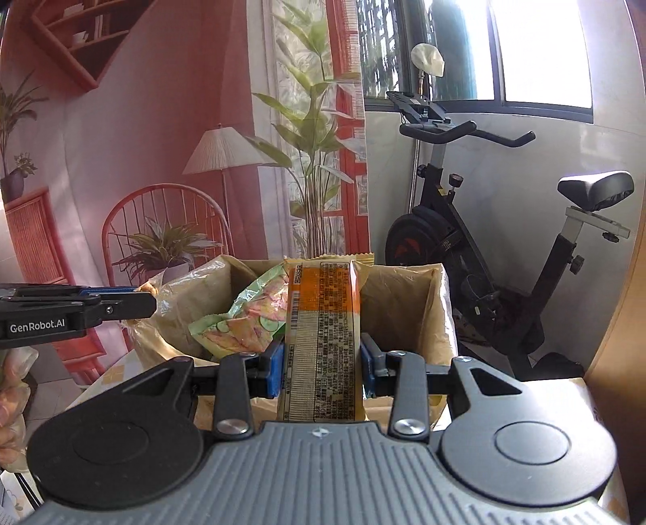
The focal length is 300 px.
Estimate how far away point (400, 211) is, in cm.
149.6
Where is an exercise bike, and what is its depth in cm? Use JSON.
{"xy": [431, 234], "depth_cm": 110.1}
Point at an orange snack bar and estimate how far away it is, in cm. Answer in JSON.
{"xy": [321, 372], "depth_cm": 11.4}
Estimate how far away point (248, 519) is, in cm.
3.3
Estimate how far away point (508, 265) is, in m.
1.084
